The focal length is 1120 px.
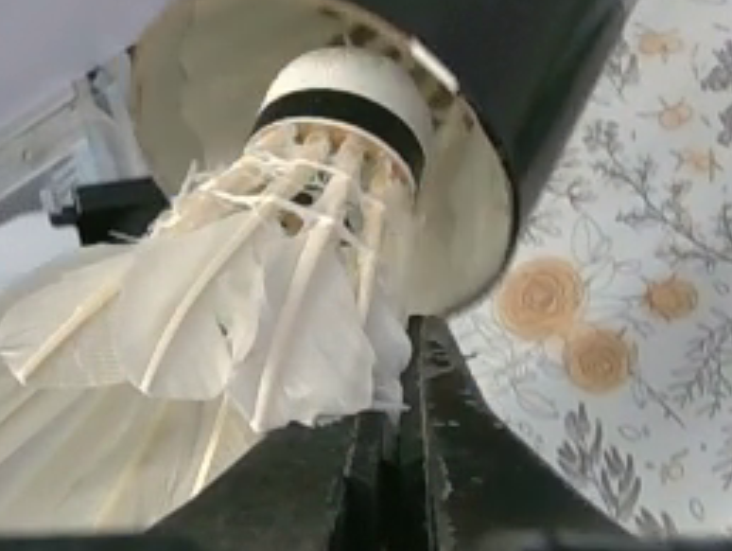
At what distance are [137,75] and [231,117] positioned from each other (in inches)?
0.62

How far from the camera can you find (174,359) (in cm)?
12.0

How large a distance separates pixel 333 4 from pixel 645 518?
308 mm

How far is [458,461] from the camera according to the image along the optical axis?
0.310ft

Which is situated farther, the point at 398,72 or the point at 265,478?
the point at 398,72

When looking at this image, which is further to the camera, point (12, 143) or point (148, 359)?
point (12, 143)

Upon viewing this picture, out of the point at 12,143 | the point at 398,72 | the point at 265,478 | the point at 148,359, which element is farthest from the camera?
the point at 12,143

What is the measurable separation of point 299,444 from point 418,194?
60 mm

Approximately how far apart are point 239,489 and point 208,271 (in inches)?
1.60

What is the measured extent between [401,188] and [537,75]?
3.2 centimetres

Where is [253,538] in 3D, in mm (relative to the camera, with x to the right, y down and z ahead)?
(-8, 18, 80)

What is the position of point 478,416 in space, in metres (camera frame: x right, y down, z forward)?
(0.011, 0.013, 0.108)

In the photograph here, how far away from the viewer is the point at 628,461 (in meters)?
0.425

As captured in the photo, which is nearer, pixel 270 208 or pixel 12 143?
pixel 270 208

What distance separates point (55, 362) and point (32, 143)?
0.589m

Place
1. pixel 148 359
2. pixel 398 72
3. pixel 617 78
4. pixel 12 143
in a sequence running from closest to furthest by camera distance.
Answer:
pixel 148 359 < pixel 398 72 < pixel 617 78 < pixel 12 143

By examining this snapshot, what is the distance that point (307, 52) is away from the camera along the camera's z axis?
0.159 metres

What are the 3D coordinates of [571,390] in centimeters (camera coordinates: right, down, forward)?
(8.3, 4.6, 45.0)

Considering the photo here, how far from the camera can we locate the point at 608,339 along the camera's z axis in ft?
1.490

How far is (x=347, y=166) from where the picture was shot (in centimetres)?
14.3

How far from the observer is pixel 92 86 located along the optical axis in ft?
2.245

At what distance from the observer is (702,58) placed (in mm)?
506

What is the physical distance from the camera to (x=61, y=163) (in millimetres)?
659
